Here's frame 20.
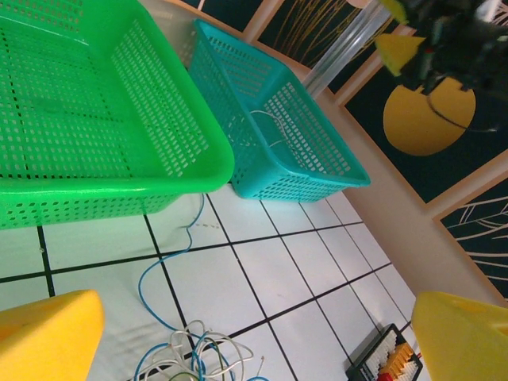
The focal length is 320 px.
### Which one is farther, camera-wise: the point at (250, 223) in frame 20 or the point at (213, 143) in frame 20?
point at (250, 223) in frame 20

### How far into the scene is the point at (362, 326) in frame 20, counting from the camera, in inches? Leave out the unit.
17.8

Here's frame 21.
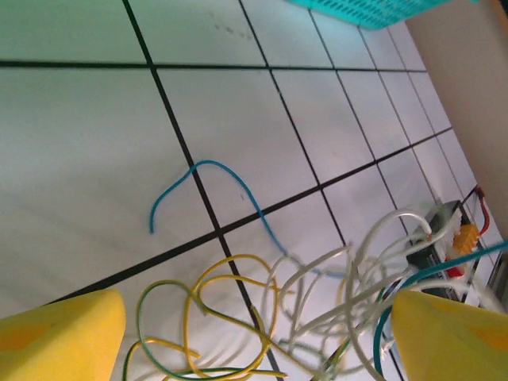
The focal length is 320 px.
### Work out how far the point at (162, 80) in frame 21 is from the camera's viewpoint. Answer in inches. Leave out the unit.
6.9

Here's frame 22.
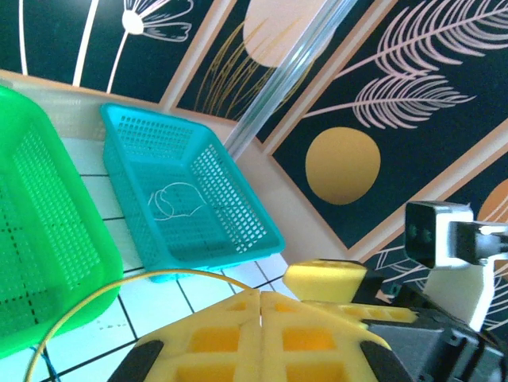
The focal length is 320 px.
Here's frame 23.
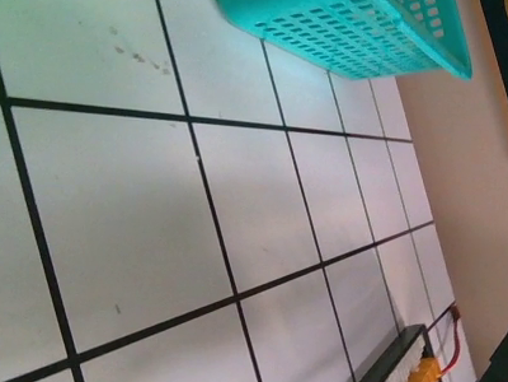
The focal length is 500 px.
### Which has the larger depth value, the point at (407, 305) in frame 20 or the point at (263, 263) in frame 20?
point at (407, 305) in frame 20

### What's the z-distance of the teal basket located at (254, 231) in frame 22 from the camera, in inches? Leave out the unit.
24.3

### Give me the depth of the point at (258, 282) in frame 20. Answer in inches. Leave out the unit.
15.1

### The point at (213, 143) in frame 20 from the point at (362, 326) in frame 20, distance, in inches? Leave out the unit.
13.3

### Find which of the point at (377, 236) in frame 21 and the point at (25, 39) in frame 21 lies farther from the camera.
point at (377, 236) in frame 21

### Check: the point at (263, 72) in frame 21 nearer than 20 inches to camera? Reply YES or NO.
YES

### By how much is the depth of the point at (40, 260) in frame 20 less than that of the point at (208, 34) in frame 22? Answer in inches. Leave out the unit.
13.3

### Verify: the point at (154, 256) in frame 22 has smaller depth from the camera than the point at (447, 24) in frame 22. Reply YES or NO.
YES

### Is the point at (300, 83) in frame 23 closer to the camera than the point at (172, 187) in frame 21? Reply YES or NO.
NO

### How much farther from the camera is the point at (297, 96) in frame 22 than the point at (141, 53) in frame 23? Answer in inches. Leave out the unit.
20.2

